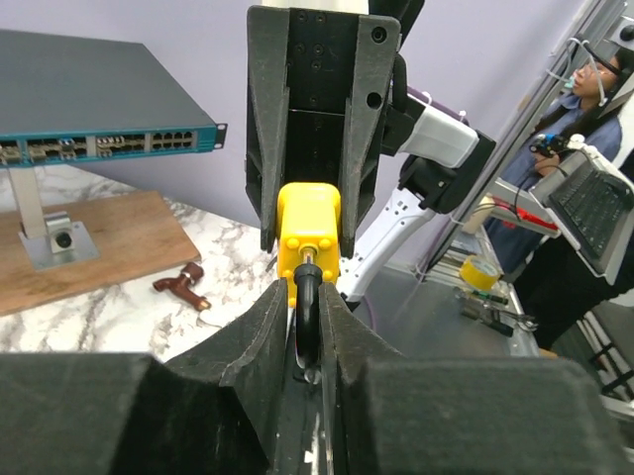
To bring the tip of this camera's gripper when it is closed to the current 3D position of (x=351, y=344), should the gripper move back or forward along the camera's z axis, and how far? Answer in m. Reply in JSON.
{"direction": "back", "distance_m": 0.063}

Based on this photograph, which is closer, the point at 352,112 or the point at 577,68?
the point at 352,112

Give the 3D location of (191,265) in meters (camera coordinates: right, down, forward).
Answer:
(-0.237, 0.044, 0.719)

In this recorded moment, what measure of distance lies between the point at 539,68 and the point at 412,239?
0.432m

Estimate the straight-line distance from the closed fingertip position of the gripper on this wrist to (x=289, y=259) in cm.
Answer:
1.4

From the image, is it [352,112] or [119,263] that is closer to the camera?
[352,112]

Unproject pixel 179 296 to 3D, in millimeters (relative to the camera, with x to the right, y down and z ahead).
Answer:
(-251, 97, 694)

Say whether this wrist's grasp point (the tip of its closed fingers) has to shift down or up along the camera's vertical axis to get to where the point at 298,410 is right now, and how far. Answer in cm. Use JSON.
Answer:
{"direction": "down", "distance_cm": 25.0}

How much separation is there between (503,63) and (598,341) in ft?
7.582

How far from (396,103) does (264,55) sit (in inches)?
6.63

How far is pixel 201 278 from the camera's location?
74.9 cm

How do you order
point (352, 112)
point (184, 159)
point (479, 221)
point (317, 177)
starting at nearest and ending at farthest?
1. point (352, 112)
2. point (317, 177)
3. point (184, 159)
4. point (479, 221)

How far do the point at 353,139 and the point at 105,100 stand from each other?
1.512 ft

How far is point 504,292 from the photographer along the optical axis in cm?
103.3

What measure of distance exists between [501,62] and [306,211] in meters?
0.690

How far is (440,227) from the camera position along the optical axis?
0.907 metres

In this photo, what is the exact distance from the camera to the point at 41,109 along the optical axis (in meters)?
0.451

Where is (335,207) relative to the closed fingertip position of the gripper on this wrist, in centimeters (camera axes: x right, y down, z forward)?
(1.3, -3.4, 2.4)

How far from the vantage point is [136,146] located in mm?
501

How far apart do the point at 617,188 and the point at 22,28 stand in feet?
4.024

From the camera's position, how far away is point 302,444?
0.581 metres

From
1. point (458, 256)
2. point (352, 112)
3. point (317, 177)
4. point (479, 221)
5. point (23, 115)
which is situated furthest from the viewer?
point (479, 221)

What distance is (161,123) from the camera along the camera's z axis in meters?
0.512

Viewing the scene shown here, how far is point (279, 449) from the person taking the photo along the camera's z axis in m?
0.565

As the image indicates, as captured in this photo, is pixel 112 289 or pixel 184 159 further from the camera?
pixel 184 159

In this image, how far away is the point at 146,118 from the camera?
51.0cm

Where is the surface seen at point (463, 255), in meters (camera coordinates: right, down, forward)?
(0.412, 0.039, 1.112)
